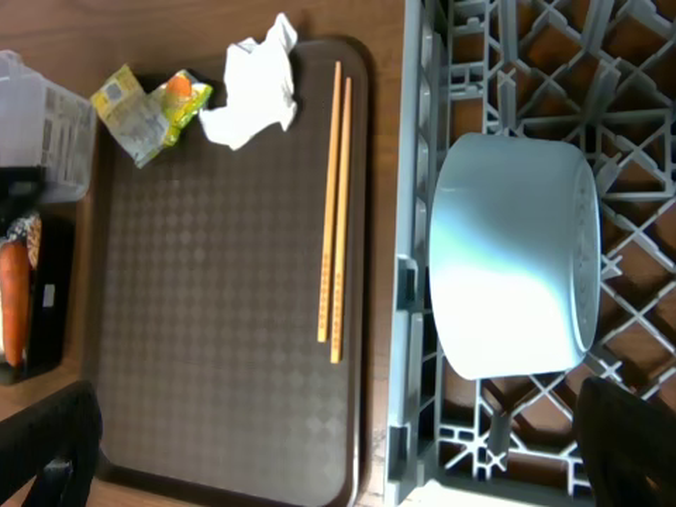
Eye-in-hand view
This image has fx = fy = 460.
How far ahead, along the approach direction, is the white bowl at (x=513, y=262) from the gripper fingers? Approximately 7.9 centimetres.
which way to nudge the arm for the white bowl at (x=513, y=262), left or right Right.
